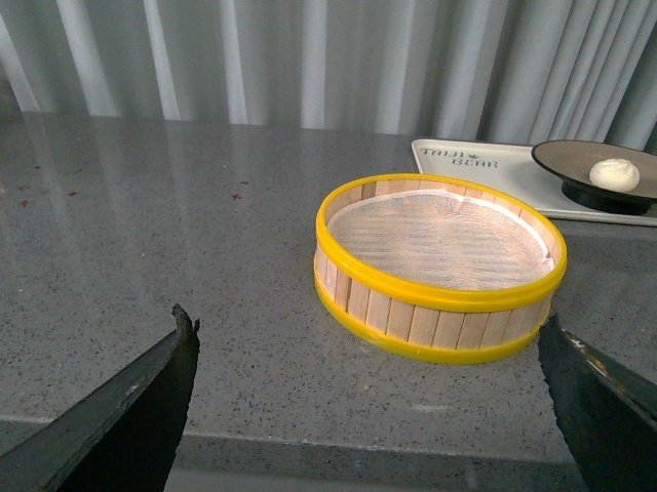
Between point 15,309 and point 71,29, the one that comes first in depth is point 15,309.
The distance from the camera to point 316,187 exceeds that to point 38,283 by 9 inches.
Seen from the camera, point 436,82 lies at a depth of 31 inches.
The z-distance from the camera to point 426,104 is 31 inches.
